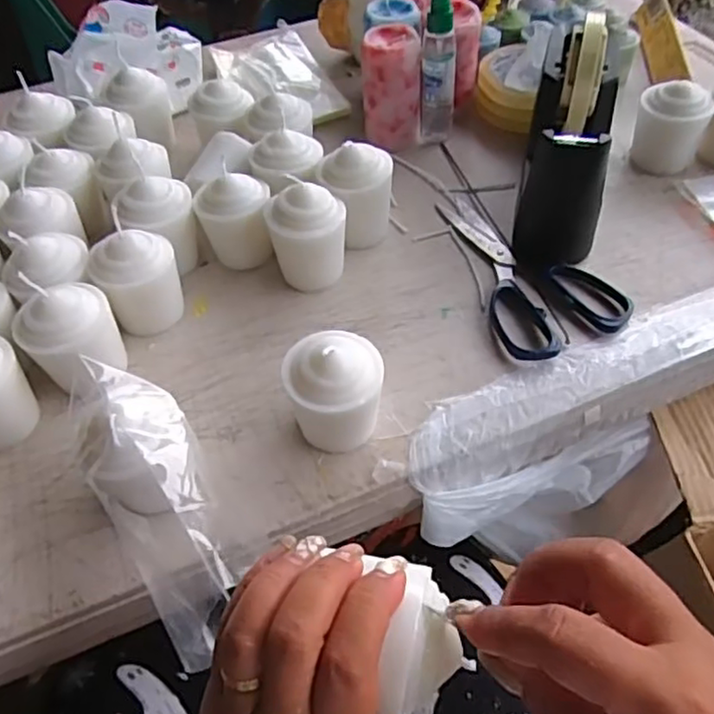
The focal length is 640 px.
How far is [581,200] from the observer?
0.450m

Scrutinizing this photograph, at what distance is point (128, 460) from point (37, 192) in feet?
0.814

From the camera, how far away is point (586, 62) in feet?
1.432

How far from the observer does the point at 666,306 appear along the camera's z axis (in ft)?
1.494

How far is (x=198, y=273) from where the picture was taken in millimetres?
503

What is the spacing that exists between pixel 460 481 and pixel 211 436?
0.527ft

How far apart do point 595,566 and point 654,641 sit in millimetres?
27

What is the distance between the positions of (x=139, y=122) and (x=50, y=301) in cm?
24.8

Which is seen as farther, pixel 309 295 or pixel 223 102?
pixel 223 102

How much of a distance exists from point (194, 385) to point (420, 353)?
0.512 ft

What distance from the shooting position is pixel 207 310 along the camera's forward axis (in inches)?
18.59

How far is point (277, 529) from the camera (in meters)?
0.368

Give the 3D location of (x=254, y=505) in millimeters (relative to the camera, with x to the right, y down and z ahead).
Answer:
(-61, 88, 376)

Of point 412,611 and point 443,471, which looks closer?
point 412,611

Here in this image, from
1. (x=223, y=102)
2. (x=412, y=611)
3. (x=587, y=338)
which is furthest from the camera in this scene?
(x=223, y=102)

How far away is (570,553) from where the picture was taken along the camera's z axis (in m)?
0.215

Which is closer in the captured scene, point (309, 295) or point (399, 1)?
point (309, 295)

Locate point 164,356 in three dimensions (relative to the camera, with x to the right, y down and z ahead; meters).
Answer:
(-0.136, 0.000, 0.449)

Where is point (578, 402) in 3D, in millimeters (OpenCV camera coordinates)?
(144, 29, 412)

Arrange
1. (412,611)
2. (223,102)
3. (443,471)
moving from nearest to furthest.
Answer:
(412,611) → (443,471) → (223,102)

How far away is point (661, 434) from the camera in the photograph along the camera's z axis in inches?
19.90

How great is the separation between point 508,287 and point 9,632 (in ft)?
1.246

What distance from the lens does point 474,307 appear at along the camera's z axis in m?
0.462
